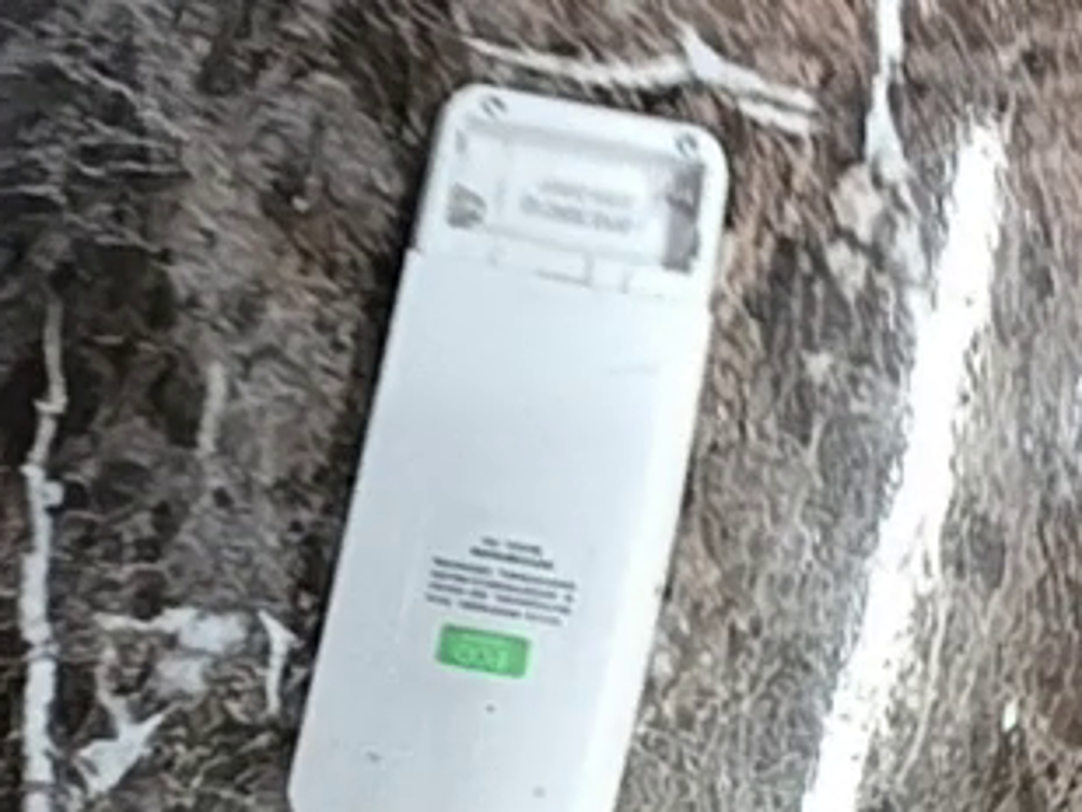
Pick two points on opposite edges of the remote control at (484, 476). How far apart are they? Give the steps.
Physical size ~ 5.4 cm
Opposite edges: (363, 450), (678, 519)
Size in pixels = sqrt((678 - 363)**2 + (519 - 450)**2) = 322 px
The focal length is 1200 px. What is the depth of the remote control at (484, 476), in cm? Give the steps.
Depth = focal length * physical size / size in pixels = 1200 * 5.4 / 322 = 20.1 cm
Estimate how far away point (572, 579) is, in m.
0.194
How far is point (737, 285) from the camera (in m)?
0.220
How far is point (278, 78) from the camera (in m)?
0.236
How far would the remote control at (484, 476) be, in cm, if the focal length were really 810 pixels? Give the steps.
Depth = focal length * physical size / size in pixels = 810 * 5.4 / 322 = 13.6 cm
